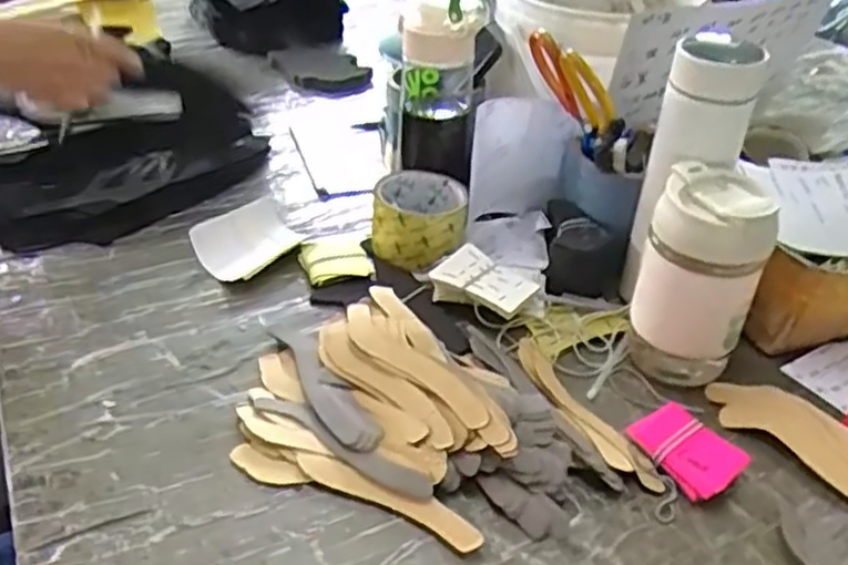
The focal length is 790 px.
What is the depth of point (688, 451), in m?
0.536
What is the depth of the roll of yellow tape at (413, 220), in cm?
74.5
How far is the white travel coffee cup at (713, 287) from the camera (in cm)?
59.4
